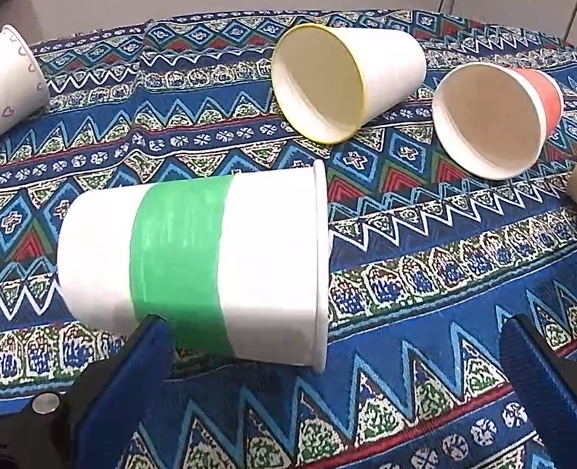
[INFO] green-banded white paper cup position in the image: x=197, y=263
